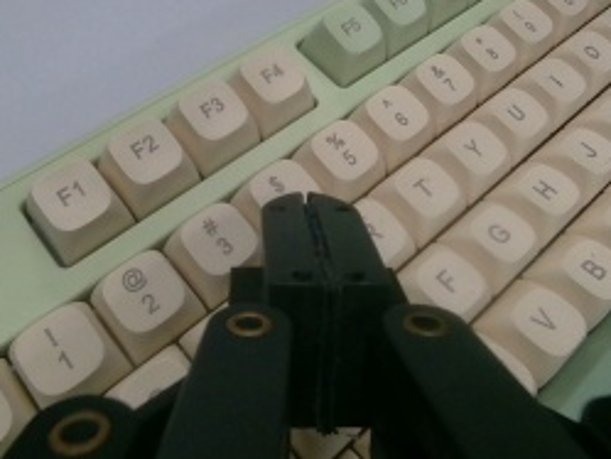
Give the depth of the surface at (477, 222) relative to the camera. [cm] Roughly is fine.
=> About 13 cm.
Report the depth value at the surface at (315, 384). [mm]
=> Roughly 81 mm from the viewpoint.
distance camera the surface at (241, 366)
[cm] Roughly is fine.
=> It's 6 cm away.
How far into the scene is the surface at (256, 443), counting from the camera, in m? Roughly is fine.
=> The camera is 0.05 m from the surface at (256, 443).
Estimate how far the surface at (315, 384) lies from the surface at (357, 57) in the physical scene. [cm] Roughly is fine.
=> 10 cm
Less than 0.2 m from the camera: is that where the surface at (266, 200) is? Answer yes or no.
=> Yes
